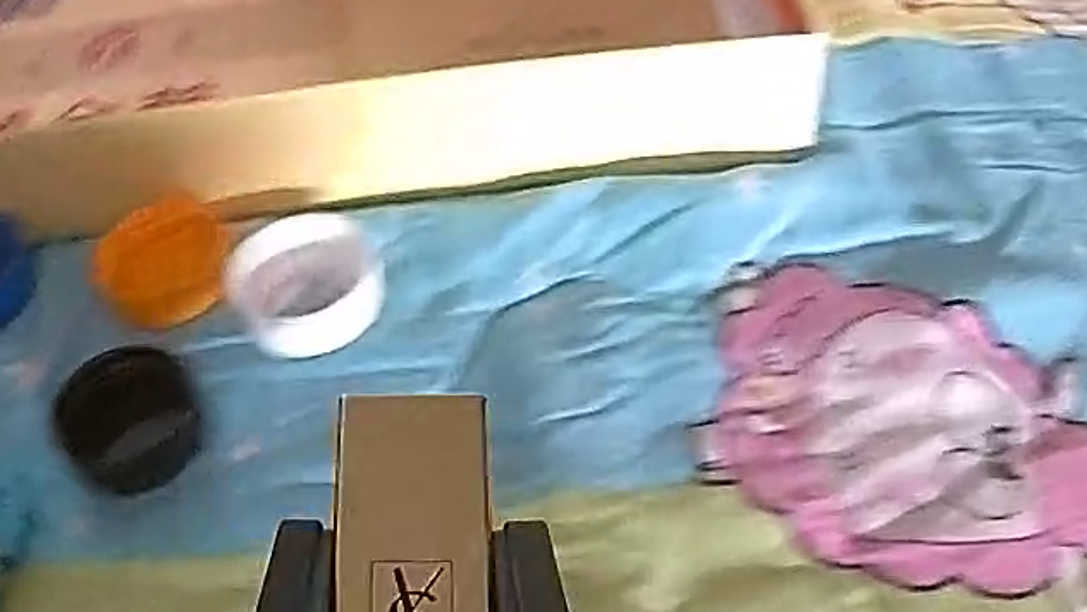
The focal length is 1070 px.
To push the orange cap seen at column 159, row 260 off the farther of the photo's left and right edges, which side of it do I poke, left or right? -> left
Would pulling the orange cap seen at column 159, row 260 to the left bring it closer to the centre of the photo? -> no
